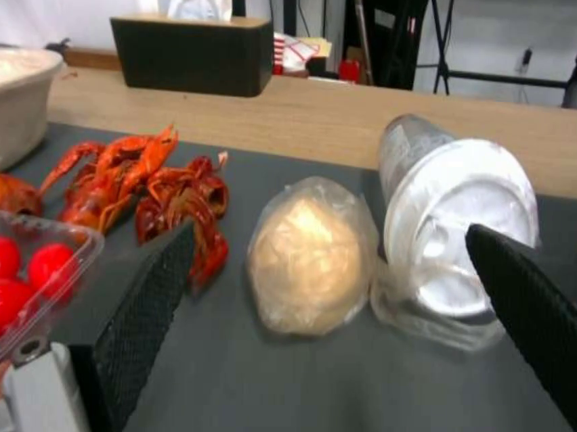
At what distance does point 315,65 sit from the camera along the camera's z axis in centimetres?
105.1

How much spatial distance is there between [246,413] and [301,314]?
5.2cm

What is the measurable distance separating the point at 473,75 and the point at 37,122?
2.427 m

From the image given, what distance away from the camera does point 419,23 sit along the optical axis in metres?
1.783

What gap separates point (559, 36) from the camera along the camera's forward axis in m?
1.938

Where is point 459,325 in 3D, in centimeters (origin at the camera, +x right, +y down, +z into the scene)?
(11.3, 5.4, 21.1)

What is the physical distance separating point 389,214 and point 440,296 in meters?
0.048

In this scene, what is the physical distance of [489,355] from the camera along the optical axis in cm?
19.5

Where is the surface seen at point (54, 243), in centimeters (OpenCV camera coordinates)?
(-17.1, 1.5, 24.6)

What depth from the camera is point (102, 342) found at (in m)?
0.072

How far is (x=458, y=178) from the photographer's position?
175mm

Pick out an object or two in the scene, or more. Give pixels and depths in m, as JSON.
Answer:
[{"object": "paper ball", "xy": [311, 255], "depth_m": 0.201}, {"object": "cup", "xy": [450, 209], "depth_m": 0.180}]

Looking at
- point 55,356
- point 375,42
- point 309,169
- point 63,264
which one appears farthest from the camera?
point 375,42

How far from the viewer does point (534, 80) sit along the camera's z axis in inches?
81.21

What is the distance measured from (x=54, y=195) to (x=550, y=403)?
1.325 ft

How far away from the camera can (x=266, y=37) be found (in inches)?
20.47

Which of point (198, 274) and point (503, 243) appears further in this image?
point (198, 274)

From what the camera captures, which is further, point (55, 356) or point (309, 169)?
point (309, 169)
